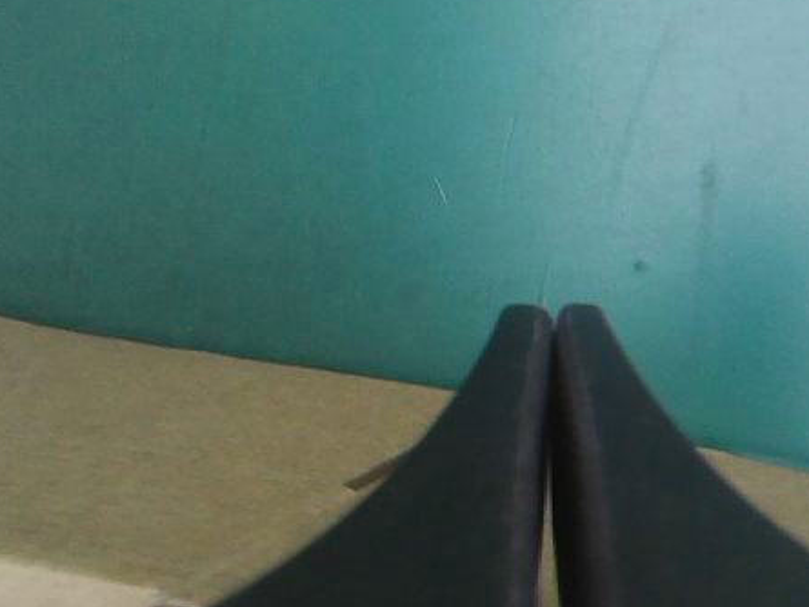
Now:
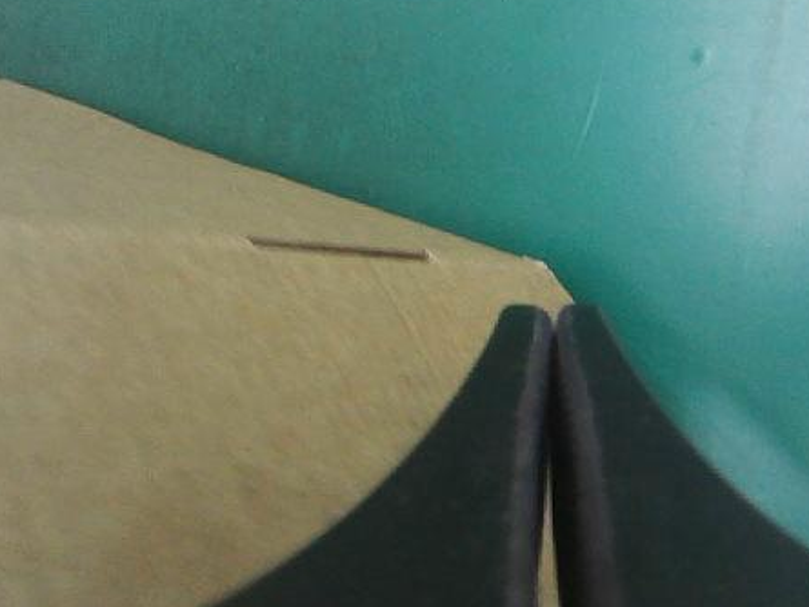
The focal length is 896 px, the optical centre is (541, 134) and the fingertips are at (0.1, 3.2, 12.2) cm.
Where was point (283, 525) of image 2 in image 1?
out of view
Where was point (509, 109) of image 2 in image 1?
[463, 314]
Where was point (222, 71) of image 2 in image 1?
[144, 276]
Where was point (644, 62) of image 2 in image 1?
[589, 269]
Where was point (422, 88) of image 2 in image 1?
[368, 293]
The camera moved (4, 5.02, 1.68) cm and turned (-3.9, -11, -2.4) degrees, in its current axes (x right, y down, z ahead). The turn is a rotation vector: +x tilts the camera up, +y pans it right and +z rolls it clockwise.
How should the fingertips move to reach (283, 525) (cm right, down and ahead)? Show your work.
Match in image 1: out of view, so can't triangulate
Depth ≈ 13.5 cm
Right of the camera = (x - centre x) * depth / focal length = (283 - 541) * 13.5 / 896 = -3.9 cm
Down from the camera = (y - centre y) * depth / focal length = (525 - 134) * 13.5 / 896 = 5.9 cm
From the fingertips = (right, down, depth) - fingertips = (-3.9, 5.9, 13.5) - (0.1, 3.2, 12.2) = (-4.0, 2.7, 1.3) cm
Between the fingers? no
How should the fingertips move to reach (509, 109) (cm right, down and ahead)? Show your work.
Match in image 1: (463, 314)
Lens distortion: small
With the camera's turn undone = (463, 314) rotated by (3.9, 11, 2.4) degrees = (629, 252)
Shift in y = 252 - 109 = 143 px
Pixels from centre = 252 - 134 = 118 px
Depth = (focal length * move down - pixels from centre * move ahead) / shift = (896 * 5.02 - 118 * 1.68) / 143 = (4497.92 - 198.24) / 143 = 4299.68 / 143 = 30.1 cm
Right of the camera = (x - centre x) * depth / focal length = (509 - 541) * 30.1 / 896 = -1.1 cm
Down from the camera = (y - centre y) * depth / focal length = (109 - 134) * 30.1 / 896 = -0.8 cm
From the fingertips = (right, down, depth) - fingertips = (-1.1, -0.8, 30.1) - (0.1, 3.2, 12.2) = (-1.2, -4.0, 17.9) cm
Between the fingers? no
